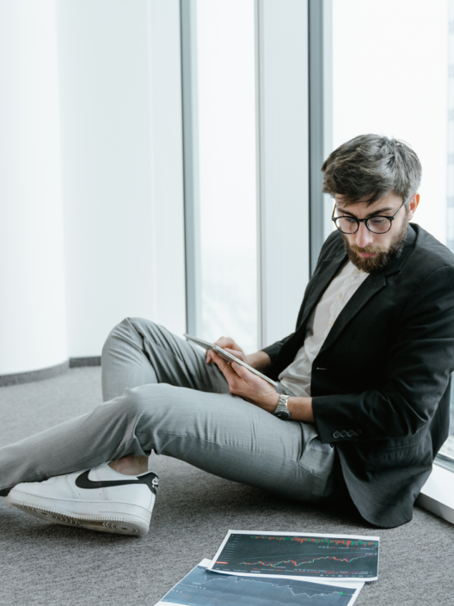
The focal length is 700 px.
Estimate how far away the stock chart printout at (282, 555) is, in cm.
140.1
